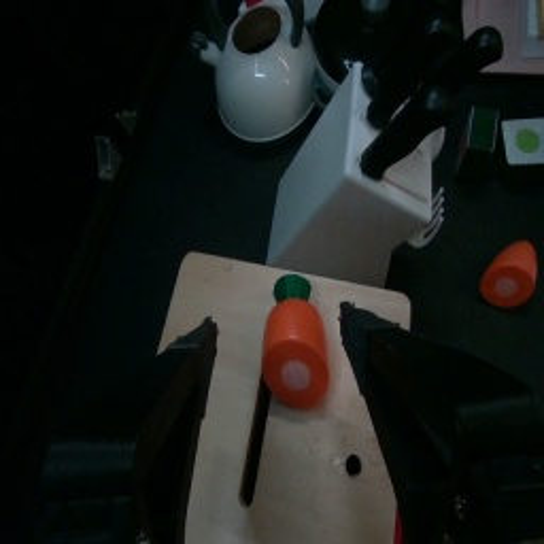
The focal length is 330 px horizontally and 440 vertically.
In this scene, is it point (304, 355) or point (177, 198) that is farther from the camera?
point (177, 198)

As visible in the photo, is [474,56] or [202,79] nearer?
[474,56]

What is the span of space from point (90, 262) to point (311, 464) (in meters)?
0.297

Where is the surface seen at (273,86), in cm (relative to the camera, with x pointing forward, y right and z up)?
(33.0, 0.0, 14.1)

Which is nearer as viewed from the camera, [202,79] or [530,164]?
[530,164]

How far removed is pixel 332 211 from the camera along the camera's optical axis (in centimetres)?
21.2

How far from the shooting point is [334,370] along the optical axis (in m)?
0.179

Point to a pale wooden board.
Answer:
[213,457]

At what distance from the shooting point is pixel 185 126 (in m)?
0.393

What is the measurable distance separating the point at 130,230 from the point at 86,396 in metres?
0.136

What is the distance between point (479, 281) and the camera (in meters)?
0.284

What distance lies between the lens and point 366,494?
16.0cm

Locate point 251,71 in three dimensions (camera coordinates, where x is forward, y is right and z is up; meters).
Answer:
(0.330, -0.021, 0.152)

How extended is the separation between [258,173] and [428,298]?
191mm

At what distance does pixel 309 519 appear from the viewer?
161 millimetres

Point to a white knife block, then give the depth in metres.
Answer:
(360, 162), 0.190 metres

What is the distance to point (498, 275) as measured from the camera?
25.9 cm

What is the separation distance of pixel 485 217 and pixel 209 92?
1.032 feet

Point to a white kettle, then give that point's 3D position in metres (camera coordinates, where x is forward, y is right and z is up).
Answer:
(266, 64), at (0.329, -0.006, 0.156)

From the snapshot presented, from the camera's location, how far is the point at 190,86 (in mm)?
410
